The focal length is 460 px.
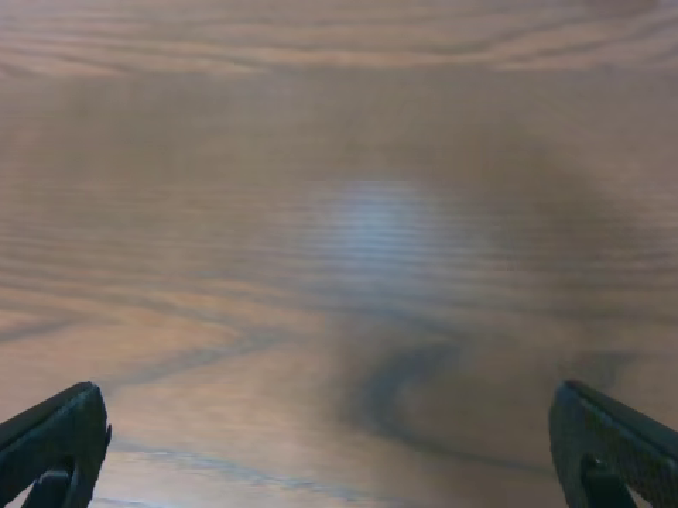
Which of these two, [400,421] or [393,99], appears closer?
[400,421]

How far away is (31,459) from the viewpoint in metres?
0.074

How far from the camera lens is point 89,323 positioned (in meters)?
0.230

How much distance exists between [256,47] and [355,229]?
0.532ft

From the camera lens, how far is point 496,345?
21.3 cm

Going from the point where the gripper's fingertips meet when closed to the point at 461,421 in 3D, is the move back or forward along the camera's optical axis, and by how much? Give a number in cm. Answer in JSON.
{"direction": "forward", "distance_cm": 10.5}

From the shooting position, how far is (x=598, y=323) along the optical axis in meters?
0.215

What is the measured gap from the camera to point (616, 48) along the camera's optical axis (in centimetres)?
29.1

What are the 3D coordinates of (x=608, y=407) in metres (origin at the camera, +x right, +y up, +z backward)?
(0.047, -0.027, -0.081)

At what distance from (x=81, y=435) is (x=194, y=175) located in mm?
202

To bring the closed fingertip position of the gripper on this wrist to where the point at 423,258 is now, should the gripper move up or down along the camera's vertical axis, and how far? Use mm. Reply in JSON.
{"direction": "up", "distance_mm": 32}

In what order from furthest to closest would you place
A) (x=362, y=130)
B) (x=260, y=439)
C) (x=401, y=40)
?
(x=401, y=40) → (x=362, y=130) → (x=260, y=439)

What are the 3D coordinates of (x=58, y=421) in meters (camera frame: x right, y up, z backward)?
(-0.051, -0.030, -0.081)

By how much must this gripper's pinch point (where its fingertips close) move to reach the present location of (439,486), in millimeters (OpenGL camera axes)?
(45, -61, -94)

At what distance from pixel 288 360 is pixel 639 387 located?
15.4cm

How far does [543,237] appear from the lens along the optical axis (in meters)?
0.236

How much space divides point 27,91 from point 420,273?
0.300m

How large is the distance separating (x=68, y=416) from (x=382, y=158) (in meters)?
0.215

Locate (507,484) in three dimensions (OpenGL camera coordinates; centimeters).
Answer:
(6.8, -9.4, -18.8)

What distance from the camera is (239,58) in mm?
311

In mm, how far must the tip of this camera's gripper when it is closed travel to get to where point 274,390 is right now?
121

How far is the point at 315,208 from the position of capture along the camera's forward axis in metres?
0.253

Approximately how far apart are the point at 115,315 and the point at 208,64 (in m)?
0.183

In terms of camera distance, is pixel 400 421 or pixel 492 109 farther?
pixel 492 109

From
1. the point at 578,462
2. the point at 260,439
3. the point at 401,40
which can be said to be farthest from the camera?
the point at 401,40

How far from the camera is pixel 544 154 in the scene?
0.851ft

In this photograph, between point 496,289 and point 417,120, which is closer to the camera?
point 496,289
